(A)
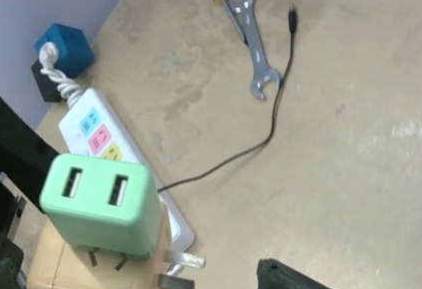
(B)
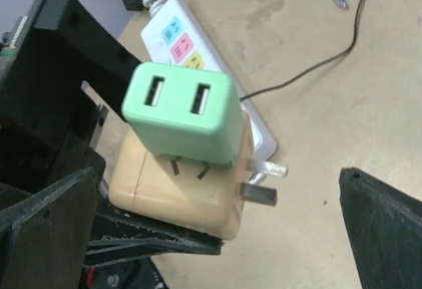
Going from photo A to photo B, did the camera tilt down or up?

down

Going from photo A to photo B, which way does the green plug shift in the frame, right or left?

right

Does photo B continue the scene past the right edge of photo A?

no

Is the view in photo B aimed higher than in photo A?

no

